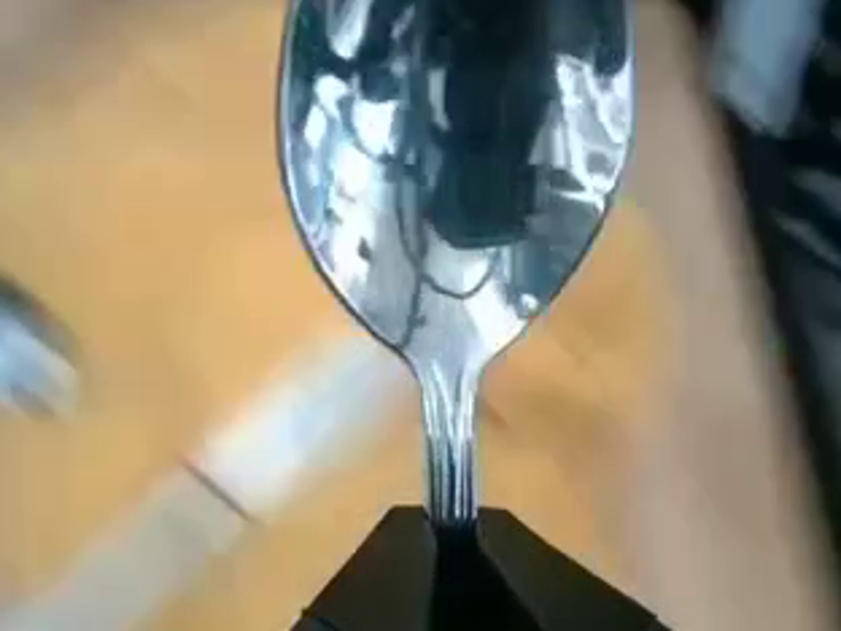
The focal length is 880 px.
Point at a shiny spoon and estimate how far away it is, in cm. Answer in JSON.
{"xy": [456, 52], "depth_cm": 10.4}
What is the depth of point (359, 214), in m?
0.104
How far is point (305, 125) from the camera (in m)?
0.103
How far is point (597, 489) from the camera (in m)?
0.311
